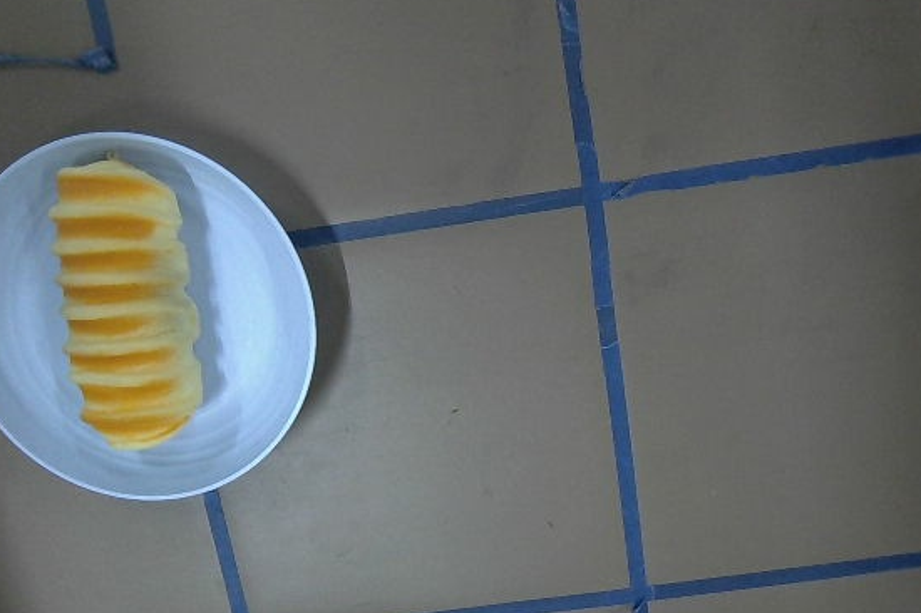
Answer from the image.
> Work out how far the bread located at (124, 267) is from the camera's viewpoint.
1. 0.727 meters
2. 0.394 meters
2
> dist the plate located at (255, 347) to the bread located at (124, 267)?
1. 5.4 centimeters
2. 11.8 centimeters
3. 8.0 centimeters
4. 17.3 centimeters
3
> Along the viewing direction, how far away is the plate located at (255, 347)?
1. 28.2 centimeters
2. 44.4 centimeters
2
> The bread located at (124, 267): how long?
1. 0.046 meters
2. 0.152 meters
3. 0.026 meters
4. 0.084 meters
2
